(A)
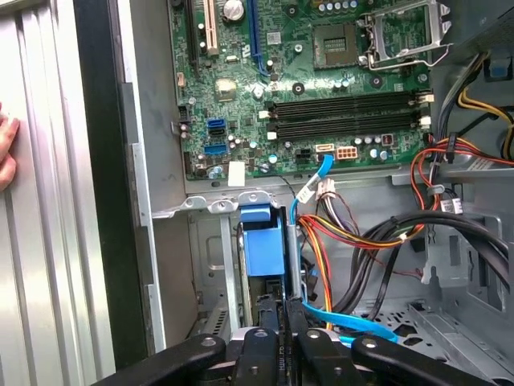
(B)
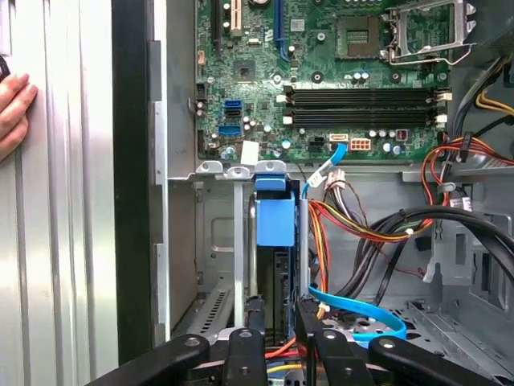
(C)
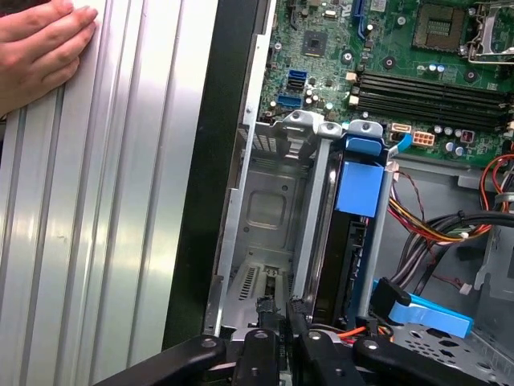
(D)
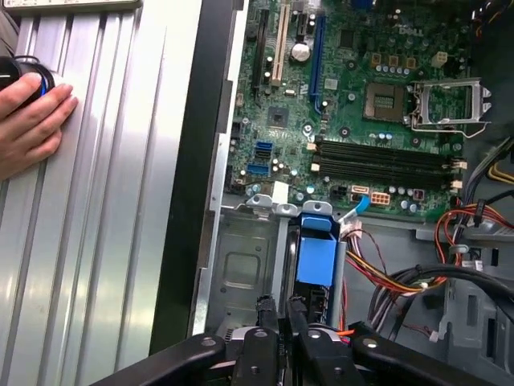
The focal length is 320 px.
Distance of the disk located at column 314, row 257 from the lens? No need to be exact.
0.19 metres.
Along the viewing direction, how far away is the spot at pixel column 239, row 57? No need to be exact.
0.19 metres.
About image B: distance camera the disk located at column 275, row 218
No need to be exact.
0.18 metres.
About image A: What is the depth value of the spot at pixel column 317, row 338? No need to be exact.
0.11 metres.
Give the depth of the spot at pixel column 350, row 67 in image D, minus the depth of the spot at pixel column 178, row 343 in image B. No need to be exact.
0.24 metres.
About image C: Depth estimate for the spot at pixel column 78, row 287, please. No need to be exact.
0.34 metres.
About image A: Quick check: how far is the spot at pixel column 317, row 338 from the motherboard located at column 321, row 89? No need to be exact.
0.26 metres.
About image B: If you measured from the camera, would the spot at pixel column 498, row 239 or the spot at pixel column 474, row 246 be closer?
The spot at pixel column 498, row 239.
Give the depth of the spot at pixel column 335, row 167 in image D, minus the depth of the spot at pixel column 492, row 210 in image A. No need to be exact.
0.10 metres.
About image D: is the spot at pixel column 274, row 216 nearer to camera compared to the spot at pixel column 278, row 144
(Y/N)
Y.
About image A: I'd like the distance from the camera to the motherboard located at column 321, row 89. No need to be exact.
0.31 metres.
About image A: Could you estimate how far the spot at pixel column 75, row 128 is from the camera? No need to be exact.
0.34 metres.
